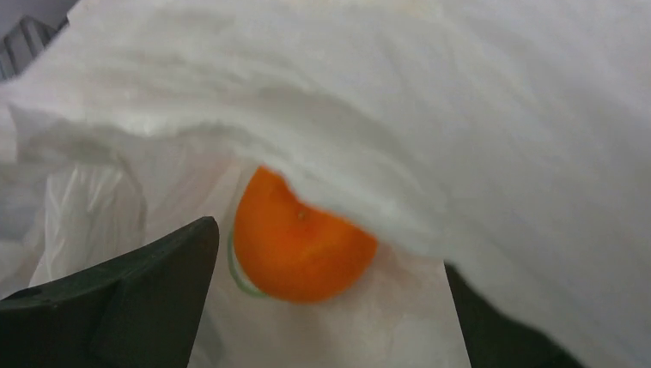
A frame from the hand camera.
**What is the distance between the camera and the spot at pixel [485, 77]? Tell me briefly.**
Depth: 21.7 centimetres.

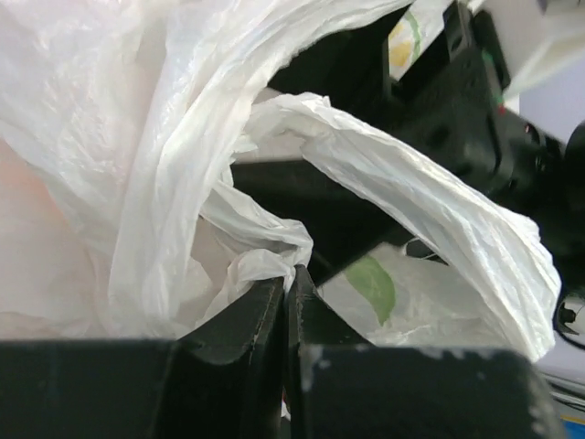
**What is the distance between the camera and the spot at pixel [482, 179]? Tell me briefly.**
Depth: 13.2 centimetres.

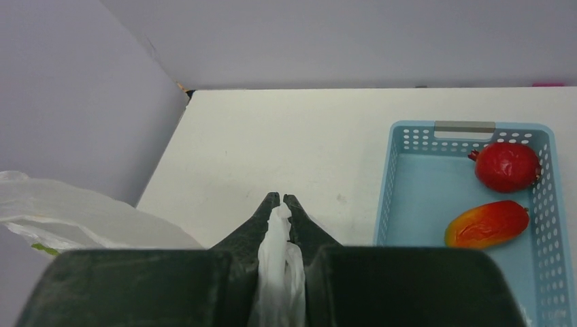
**What is the distance between the camera and the red-orange mango at pixel [486, 224]? Tell me briefly.**
Depth: 39.2 centimetres.

